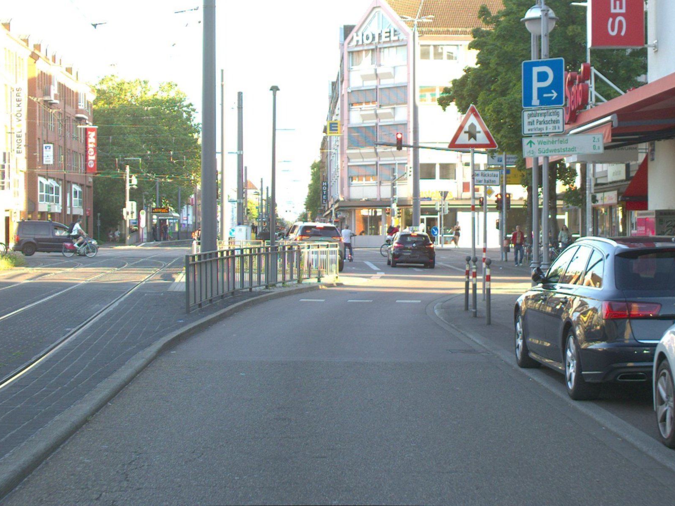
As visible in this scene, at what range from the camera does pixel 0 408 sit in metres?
11.5

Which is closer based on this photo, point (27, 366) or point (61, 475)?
point (61, 475)

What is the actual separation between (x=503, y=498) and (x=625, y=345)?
390 centimetres

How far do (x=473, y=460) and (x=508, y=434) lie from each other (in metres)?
1.26

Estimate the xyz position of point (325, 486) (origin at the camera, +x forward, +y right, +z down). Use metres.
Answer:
(8.64, -0.07, 1.39)

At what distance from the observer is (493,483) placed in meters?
8.85

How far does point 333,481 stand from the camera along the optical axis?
884cm

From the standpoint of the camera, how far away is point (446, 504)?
27.0 ft

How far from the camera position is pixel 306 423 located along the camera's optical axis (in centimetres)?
1131

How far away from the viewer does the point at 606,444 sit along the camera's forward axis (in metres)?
10.6

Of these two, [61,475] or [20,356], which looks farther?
[20,356]

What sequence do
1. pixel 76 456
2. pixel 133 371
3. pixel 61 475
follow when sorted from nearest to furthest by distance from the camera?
1. pixel 61 475
2. pixel 76 456
3. pixel 133 371

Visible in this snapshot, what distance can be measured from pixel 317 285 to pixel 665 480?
81.1ft

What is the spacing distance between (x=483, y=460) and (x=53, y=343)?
362 inches

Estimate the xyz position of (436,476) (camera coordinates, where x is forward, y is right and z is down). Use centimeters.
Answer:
(913, 62, 140)

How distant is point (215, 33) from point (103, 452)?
21036 millimetres

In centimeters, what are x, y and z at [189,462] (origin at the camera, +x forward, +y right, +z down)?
(958, -98, 138)

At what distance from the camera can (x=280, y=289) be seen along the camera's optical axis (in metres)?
31.6

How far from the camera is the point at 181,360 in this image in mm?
16384

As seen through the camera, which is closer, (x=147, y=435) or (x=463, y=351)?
(x=147, y=435)

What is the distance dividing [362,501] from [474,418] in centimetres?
369

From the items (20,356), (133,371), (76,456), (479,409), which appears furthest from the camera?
(20,356)

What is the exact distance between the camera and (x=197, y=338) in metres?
19.8
